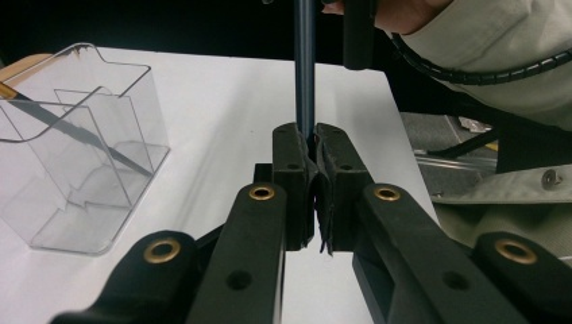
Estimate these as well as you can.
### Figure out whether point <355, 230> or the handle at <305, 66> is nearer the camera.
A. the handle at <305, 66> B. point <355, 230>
B. point <355, 230>

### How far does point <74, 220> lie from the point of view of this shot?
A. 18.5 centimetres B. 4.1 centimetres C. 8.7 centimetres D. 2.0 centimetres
A. 18.5 centimetres

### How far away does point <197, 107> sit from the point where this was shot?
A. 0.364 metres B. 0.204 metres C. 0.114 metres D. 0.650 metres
A. 0.364 metres

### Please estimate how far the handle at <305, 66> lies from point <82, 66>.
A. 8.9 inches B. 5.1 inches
A. 8.9 inches

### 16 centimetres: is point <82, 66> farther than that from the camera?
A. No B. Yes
B. Yes

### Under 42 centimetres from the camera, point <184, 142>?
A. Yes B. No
A. Yes

